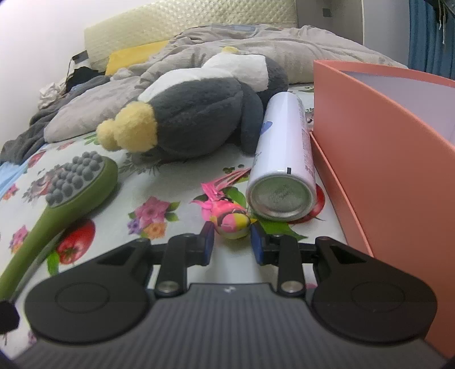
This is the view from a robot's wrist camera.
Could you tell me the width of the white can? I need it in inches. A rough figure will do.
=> 2
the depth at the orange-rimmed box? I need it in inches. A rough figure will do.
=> 4
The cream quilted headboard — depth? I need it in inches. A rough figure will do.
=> 50
